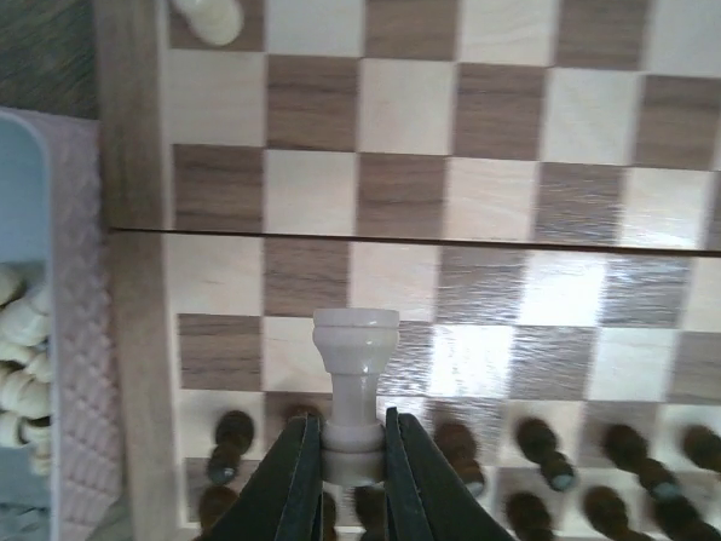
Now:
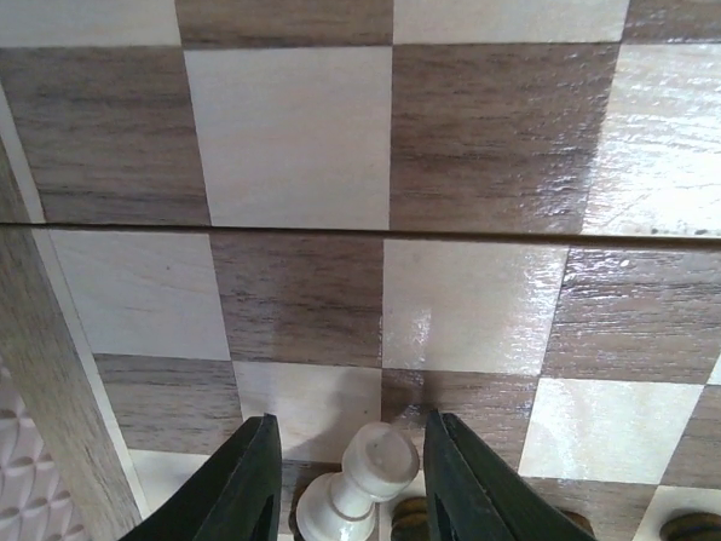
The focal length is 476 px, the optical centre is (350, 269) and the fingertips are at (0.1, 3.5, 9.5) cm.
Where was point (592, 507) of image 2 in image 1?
[471, 419]
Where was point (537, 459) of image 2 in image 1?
[435, 383]
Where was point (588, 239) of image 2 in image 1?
[447, 242]
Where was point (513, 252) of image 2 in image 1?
[412, 248]
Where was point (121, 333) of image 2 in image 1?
[198, 299]
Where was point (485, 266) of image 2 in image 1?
[399, 256]
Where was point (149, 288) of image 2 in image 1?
[221, 270]
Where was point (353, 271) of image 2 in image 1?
[336, 259]
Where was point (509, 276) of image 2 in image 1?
[411, 262]
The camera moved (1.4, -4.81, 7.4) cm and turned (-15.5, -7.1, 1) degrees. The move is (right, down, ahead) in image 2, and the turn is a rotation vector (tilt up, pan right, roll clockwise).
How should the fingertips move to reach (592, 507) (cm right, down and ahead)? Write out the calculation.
Match in image 1: (471, 419)
Lens distortion: small
Corrected for the turn = (471, 419) rotated by (15.5, 7.1, -1) degrees = (531, 286)
Parallax in y = 286 - 507 = -221 px
Pixels from centre = 286 - 269 = 17 px
Depth = (focal length * move down - pixels from centre * move ahead) / parallax = (476 * (-4.81) - 17 * 7.4) / (-221) = (-2289.56 - 125.8) / (-221) = -2415.36 / (-221) = 10.9 cm
Right of the camera = (x - centre x) * depth / focal length = (592 - 350) * 10.9 / 476 = 5.5 cm
Down from the camera = (y - centre y) * depth / focal length = (507 - 269) * 10.9 / 476 = 5.5 cm
From the fingertips = (right, down, depth) - fingertips = (5.5, 5.5, 10.9) - (0.1, 3.5, 9.5) = (5.4, 2.0, 1.4) cm
Between the fingers? no
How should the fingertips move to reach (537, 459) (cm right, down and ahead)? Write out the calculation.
Match in image 1: (435, 383)
Lens distortion: small
Corrected for the turn = (435, 383) rotated by (15.5, 7.1, -1) degrees = (496, 251)
Parallax in y = 251 - 459 = -208 px
Pixels from centre = 251 - 269 = -18 px
Depth = (focal length * move down - pixels from centre * move ahead) / parallax = (476 * (-4.81) - (-18) * 7.4) / (-208) = (-2289.56 - (-133.2)) / (-208) = -2156.36 / (-208) = 10.4 cm
Right of the camera = (x - centre x) * depth / focal length = (537 - 350) * 10.4 / 476 = 4.1 cm
Down from the camera = (y - centre y) * depth / focal length = (459 - 269) * 10.4 / 476 = 4.2 cm
From the fingertips = (right, down, depth) - fingertips = (4.1, 4.2, 10.4) - (0.1, 3.5, 9.5) = (4.0, 0.7, 0.9) cm
Between the fingers? maybe
